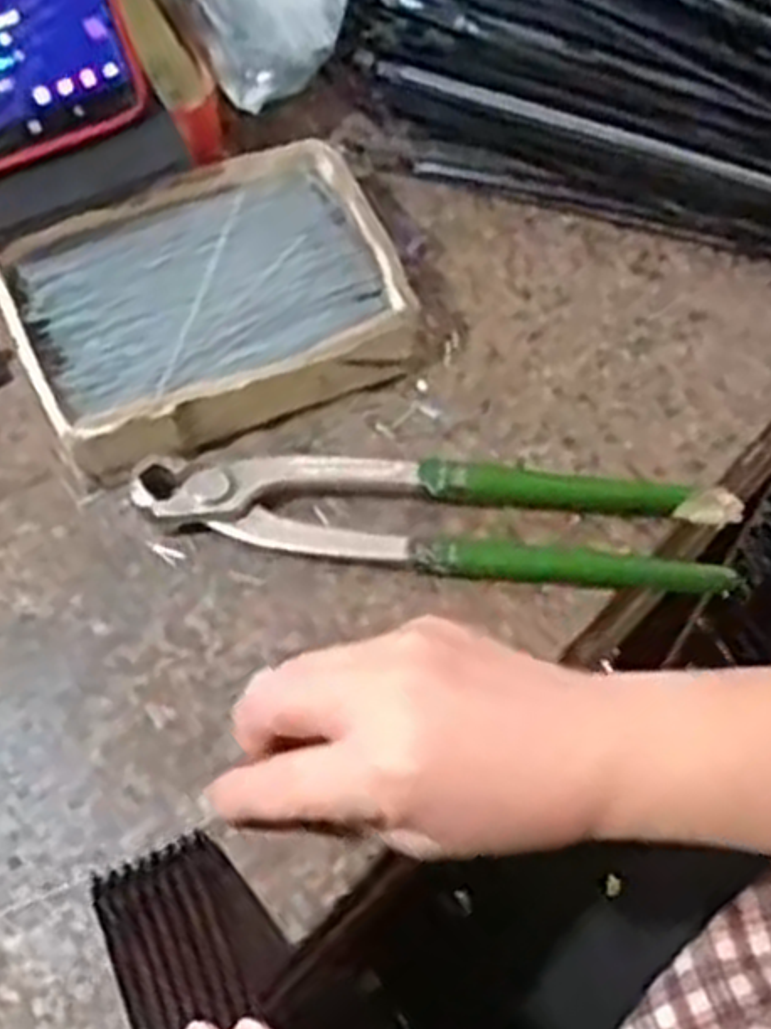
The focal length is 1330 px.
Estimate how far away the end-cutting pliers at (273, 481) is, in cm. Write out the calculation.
Edge pixels: (129, 481), (732, 524)
Physical size parallel to the image plane: about 20.4 cm
Size in the image = sqrt((732 - 129)^2 + (524 - 481)^2) = 605 px
Distance = focal length * physical size / size in the image = 1330 * 20.4 / 605 = 44.8 cm
